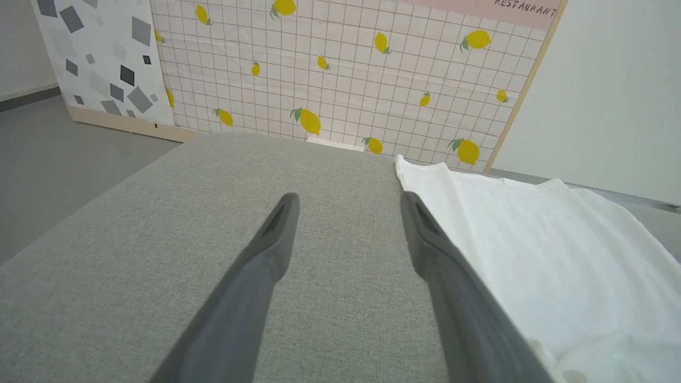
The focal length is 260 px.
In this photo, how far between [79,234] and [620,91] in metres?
1.50

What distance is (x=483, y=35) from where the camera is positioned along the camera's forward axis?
0.75m

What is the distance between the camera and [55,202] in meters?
0.79

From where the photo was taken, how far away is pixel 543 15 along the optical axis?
0.70m

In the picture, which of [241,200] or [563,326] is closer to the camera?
[563,326]

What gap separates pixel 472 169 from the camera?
96.7 cm

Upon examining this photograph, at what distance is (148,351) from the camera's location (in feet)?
0.59

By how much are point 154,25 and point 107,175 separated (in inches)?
22.10

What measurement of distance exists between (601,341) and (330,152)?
1.321 ft

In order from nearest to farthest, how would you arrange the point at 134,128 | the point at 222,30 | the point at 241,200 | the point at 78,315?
the point at 78,315, the point at 241,200, the point at 222,30, the point at 134,128

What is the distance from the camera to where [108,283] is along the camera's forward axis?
0.714ft

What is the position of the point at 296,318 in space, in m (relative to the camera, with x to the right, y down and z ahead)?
(-0.035, 0.110, 0.209)

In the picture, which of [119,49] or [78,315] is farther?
[119,49]

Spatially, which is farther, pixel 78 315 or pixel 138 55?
pixel 138 55

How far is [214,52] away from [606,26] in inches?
52.37

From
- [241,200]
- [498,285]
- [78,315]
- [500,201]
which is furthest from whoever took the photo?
[500,201]

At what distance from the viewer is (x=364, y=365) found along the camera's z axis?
18.7 centimetres

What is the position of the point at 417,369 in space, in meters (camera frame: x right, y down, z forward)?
(0.057, 0.137, 0.187)

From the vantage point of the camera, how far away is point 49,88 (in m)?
1.30

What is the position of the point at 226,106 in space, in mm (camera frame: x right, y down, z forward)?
(-441, -298, 1007)

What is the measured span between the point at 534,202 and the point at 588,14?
0.88 m

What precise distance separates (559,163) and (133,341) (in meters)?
1.42

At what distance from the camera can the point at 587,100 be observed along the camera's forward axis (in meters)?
0.94
